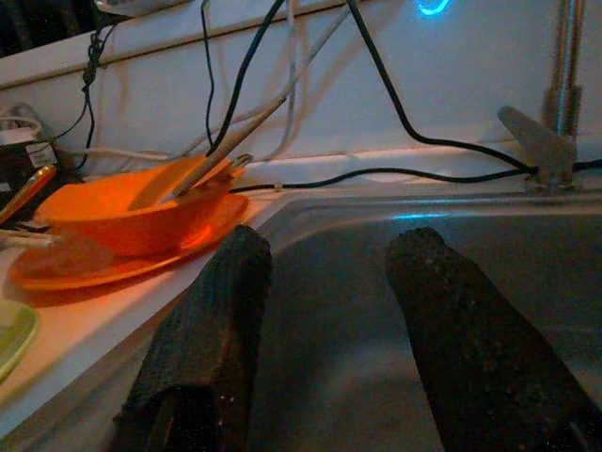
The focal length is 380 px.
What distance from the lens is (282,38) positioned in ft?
1.380

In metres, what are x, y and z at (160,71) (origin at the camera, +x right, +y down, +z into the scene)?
(-0.182, -0.192, 0.494)

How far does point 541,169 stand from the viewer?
0.332 metres

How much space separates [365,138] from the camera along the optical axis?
0.434m

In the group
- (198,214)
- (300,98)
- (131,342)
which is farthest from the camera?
(300,98)

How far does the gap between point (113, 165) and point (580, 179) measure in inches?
23.25

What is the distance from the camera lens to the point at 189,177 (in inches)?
10.69

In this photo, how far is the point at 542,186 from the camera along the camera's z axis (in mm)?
335

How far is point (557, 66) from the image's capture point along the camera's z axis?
12.15 inches

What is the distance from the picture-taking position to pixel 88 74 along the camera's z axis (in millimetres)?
446

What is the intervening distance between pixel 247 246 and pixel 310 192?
13.47 inches

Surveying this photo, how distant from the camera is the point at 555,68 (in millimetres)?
312

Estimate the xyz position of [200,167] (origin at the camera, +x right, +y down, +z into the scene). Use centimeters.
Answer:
(-6.8, -3.5, 26.1)

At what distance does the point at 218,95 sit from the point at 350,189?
20.2 centimetres

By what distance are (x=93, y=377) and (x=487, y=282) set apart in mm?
193

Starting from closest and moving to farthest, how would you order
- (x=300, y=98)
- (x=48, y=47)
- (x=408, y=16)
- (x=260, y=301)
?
(x=260, y=301) < (x=408, y=16) < (x=300, y=98) < (x=48, y=47)

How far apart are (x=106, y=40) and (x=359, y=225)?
1.318 feet

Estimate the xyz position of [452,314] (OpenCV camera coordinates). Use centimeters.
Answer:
(2.8, 1.7, 6.9)

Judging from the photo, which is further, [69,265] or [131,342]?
[69,265]

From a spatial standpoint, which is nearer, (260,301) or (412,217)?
(260,301)

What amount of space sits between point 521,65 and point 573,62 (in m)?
0.048

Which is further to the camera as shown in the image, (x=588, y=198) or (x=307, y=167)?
(x=307, y=167)

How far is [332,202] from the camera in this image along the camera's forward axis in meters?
0.390
